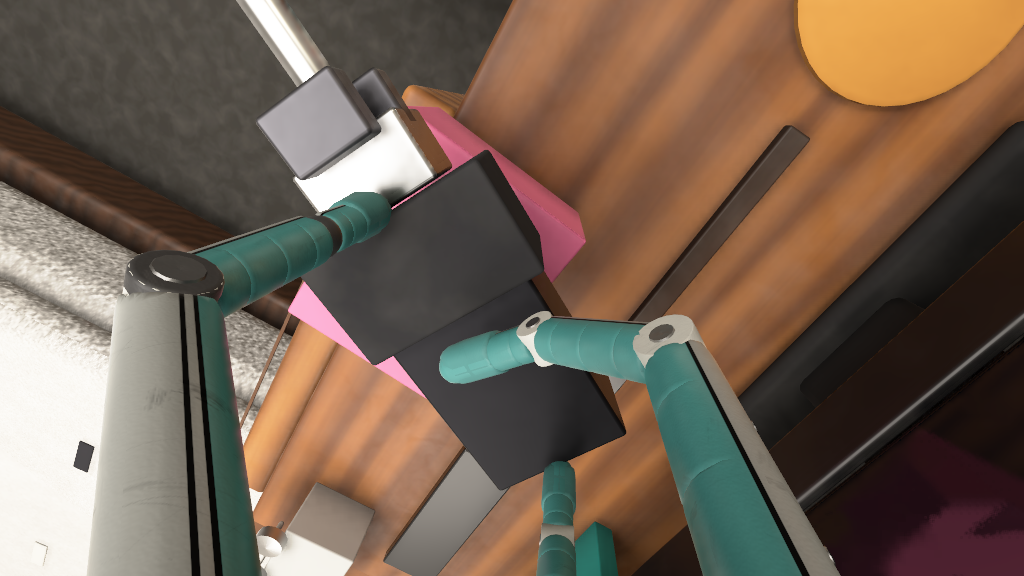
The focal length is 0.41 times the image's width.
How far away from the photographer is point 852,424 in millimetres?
244

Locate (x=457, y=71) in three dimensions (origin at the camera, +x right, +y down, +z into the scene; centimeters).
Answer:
(-13.5, -53.5, 109.3)

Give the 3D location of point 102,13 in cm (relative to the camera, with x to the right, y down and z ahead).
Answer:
(-102.7, -68.8, 110.9)

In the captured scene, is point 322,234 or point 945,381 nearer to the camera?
point 322,234

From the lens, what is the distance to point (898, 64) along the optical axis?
11.03 inches

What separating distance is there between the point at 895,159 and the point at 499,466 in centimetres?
33.8

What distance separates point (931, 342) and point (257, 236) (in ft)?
1.007

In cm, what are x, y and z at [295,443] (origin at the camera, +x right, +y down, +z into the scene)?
(-21.9, 15.8, 44.8)

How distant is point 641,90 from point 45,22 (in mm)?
1614

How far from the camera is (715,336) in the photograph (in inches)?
14.48

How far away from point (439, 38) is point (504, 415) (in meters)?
1.105

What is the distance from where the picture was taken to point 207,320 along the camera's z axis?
2.91 inches

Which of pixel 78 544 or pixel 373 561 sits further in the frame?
pixel 78 544

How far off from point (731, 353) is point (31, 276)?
1.251 metres

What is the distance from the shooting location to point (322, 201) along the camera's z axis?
0.174m

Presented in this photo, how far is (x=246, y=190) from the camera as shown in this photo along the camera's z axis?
4.102ft

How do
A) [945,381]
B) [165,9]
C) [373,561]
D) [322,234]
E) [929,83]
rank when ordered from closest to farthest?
[322,234]
[945,381]
[929,83]
[373,561]
[165,9]

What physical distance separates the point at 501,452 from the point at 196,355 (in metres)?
0.163

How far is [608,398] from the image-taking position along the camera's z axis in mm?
205

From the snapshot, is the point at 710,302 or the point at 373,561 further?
the point at 373,561

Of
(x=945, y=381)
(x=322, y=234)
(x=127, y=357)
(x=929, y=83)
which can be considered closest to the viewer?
(x=127, y=357)

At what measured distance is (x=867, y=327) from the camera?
0.328 metres

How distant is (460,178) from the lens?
159 millimetres
